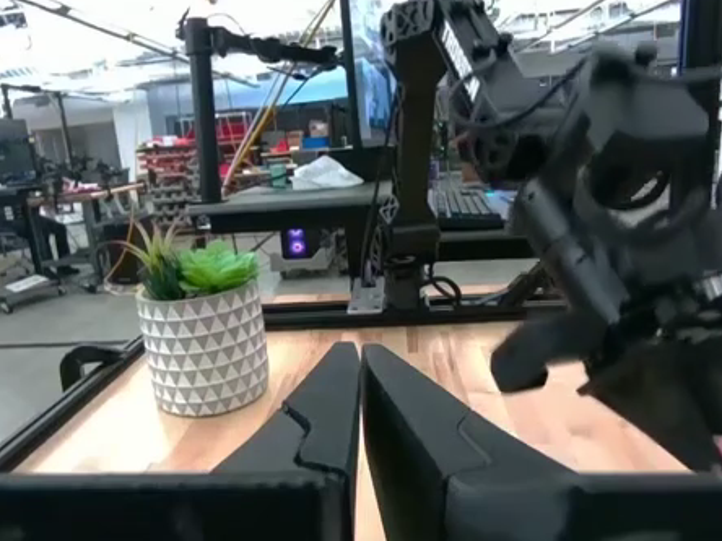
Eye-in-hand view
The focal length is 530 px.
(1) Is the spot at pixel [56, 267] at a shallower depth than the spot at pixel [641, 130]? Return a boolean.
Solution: False
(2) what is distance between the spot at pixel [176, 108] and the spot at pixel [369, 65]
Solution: 409 centimeters
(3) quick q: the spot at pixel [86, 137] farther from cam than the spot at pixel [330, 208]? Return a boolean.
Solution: True
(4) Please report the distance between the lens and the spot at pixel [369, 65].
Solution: 130 centimeters
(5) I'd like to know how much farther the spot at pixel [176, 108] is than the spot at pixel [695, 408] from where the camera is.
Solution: 453 centimeters
